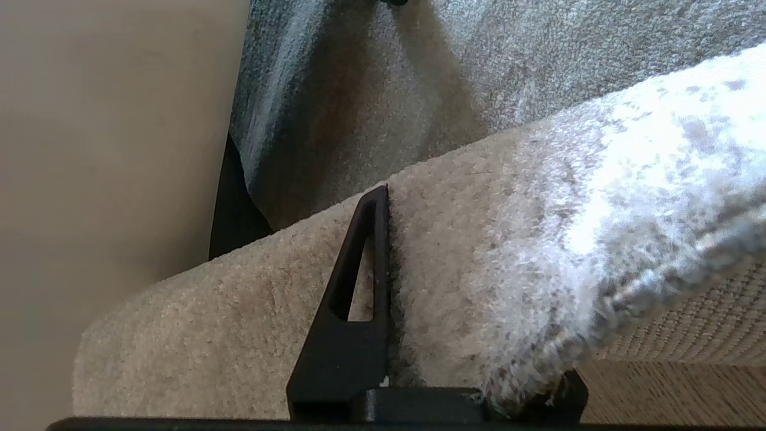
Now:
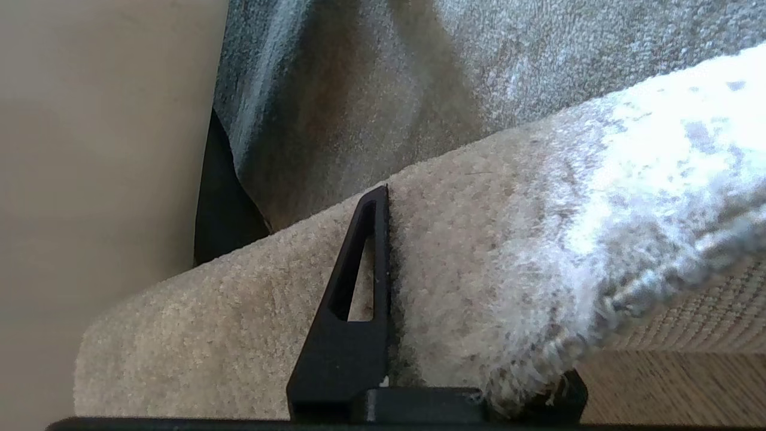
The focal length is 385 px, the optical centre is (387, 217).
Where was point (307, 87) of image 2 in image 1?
[317, 106]
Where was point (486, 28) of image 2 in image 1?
[494, 53]
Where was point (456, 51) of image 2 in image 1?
[464, 74]
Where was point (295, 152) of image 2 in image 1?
[305, 169]
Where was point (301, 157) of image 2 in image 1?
[312, 174]
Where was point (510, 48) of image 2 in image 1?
[517, 73]
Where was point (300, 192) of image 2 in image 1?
[310, 208]
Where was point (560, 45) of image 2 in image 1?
[566, 71]
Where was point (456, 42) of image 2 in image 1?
[464, 66]
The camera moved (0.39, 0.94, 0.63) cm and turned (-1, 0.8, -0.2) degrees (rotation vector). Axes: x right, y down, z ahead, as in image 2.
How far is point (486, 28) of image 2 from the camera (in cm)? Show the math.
In image 1: (494, 53)
Lens distortion: small
Corrected for the turn = (494, 53) rotated by (1, -0.8, 0.2) degrees = (490, 46)
Parallax in y = 46 - 28 = 18 px
Pixels from centre = 46 - 217 = -171 px
Depth = (focal length * move down - pixels from centre * move ahead) / parallax = (385 * 0.94 - (-171) * 0.63) / 18 = (361.9 - (-107.73)) / 18 = 469.63 / 18 = 26.1 cm
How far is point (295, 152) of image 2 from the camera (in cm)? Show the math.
In image 1: (305, 169)
Lens distortion: small
Corrected for the turn = (305, 169) rotated by (1, -0.8, 0.2) degrees = (299, 162)
Parallax in y = 162 - 152 = 10 px
Pixels from centre = 162 - 217 = -55 px
Depth = (focal length * move down - pixels from centre * move ahead) / parallax = (385 * 0.94 - (-55) * 0.63) / 10 = (361.9 - (-34.65)) / 10 = 396.55 / 10 = 39.7 cm
